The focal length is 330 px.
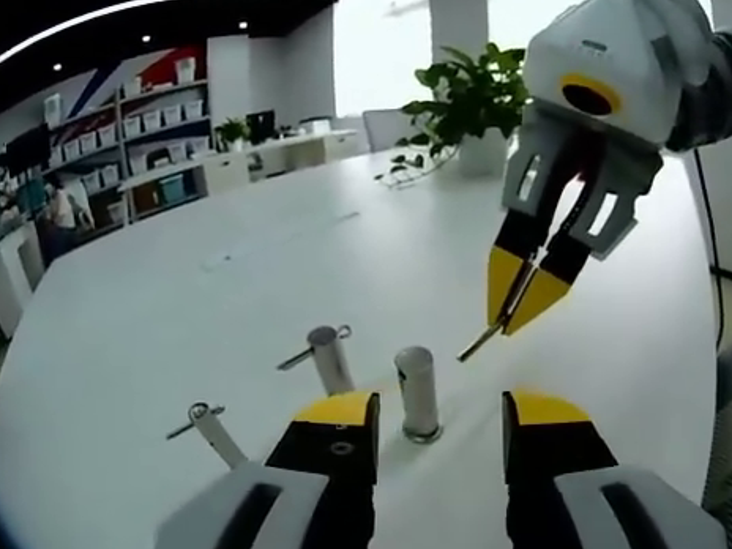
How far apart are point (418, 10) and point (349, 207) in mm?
3125

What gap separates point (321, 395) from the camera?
233 mm

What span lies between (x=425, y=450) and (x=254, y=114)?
12.244 feet

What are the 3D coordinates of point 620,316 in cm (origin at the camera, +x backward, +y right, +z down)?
(-24.3, 23.3, 4.5)

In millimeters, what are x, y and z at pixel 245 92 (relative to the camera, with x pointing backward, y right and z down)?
(-4409, -2013, -2724)

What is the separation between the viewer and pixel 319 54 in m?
3.956

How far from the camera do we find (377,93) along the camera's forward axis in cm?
337.6

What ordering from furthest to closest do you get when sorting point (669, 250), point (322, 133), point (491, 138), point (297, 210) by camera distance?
point (322, 133) → point (491, 138) → point (297, 210) → point (669, 250)

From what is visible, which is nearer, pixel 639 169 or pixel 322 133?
pixel 639 169

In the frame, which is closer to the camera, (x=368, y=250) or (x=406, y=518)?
(x=406, y=518)

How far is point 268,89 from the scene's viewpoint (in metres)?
4.717

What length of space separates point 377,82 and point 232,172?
1951 mm

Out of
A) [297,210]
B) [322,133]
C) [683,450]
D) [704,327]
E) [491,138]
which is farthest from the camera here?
[322,133]

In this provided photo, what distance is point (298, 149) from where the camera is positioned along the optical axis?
11.422ft

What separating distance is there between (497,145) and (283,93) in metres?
5.236

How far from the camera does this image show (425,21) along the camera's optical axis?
2.518 meters

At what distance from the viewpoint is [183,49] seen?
3.695 metres

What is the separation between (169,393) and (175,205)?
450.5 cm

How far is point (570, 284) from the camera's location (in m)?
0.146

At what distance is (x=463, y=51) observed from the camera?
7.384ft

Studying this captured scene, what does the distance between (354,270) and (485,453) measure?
0.894 ft

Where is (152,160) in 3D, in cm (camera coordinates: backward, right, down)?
(-381.2, -310.9, -147.5)

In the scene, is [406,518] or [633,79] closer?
[633,79]
